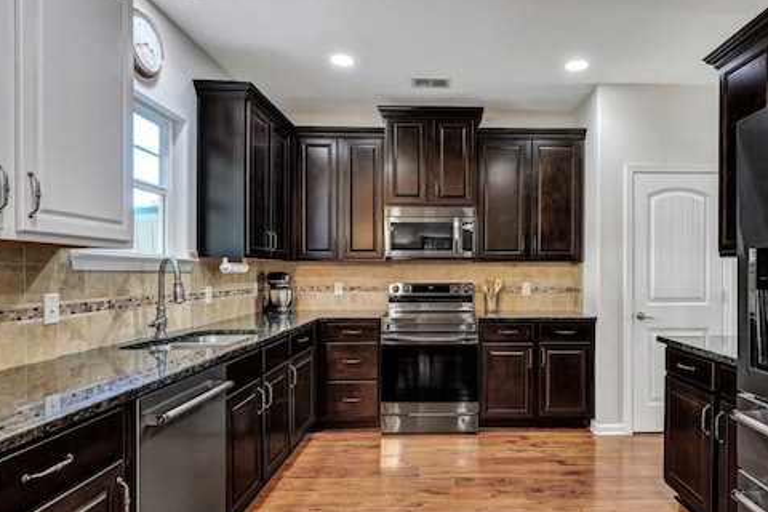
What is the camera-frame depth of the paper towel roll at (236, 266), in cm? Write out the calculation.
Edge pixels: (219, 265), (249, 267)
Actual span parallel to the image plane ≈ 22.7 cm
Apparent span = sqrt((249 - 219)^2 + (267 - 265)^2) = 30 px
Focal length ≈ 480 px
Depth = focal length * actual span / apparent span = 480 * 22.7 / 30 = 363.2 cm
